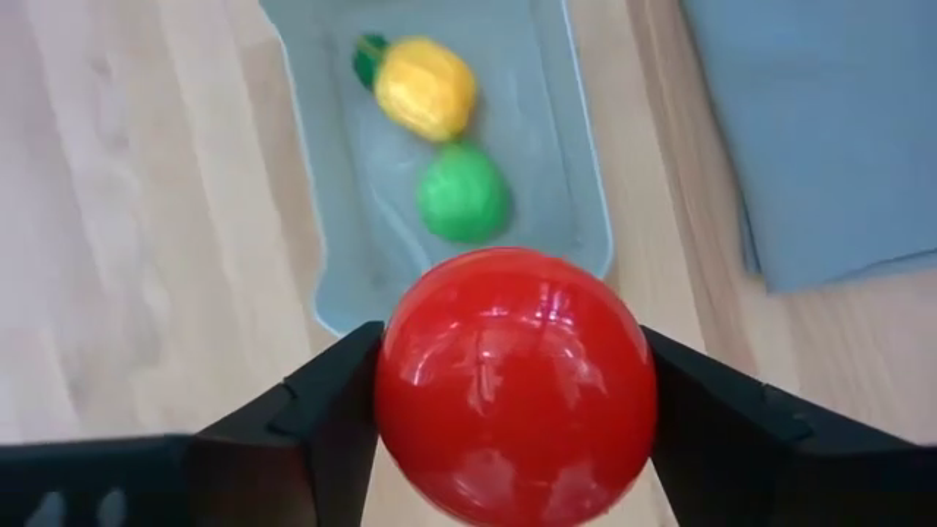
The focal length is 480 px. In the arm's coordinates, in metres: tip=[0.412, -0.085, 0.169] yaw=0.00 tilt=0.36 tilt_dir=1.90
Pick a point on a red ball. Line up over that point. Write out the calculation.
Red ball: pixel (511, 384)
Where the gripper would land: (516, 350)
Error right in the image ~ 0.000 m
Error up in the image ~ 0.002 m
Image right, in the arm's axes = (cos(yaw), sin(yaw)) = (cos(0.00), sin(0.00)) = (1.000, 0.000)
Image up, in the arm's axes = (-sin(yaw), cos(yaw)) = (0.000, 1.000)
Move = error right * image right + error up * image up = 0.000 * (1.000, 0.000) + 0.002 * (0.000, 1.000) = (0.000, 0.002) m
Target = tip + move = (0.412, -0.085) + (0.000, 0.002) = (0.412, -0.083) m
Distance to move = sqrt(0.000**2 + 0.002**2) = 0.002 m
Lined up before moving (within 0.02 m)? 0.002 < 0.02, so yes
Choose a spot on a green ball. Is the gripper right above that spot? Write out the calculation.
Green ball: pixel (461, 193)
Where the gripper would land: (516, 350)
Error right in the image ~ -0.032 m
Error up in the image ~ 0.056 m
Image right, in the arm's axes = (cos(yaw), sin(yaw)) = (cos(0.00), sin(0.00)) = (1.000, 0.000)
Image up, in the arm's axes = (-sin(yaw), cos(yaw)) = (0.000, 1.000)
Move = error right * image right + error up * image up = -0.032 * (1.000, 0.000) + 0.056 * (0.000, 1.000) = (-0.032, 0.056) m
Target = tip + move = (0.412, -0.085) + (-0.032, 0.056) = (0.380, -0.029) m
Distance to move = sqrt((-0.032)**2 + 0.056**2) = 0.064 m
Lined up (within 0.02 m)? 0.064 >= 0.02, so no
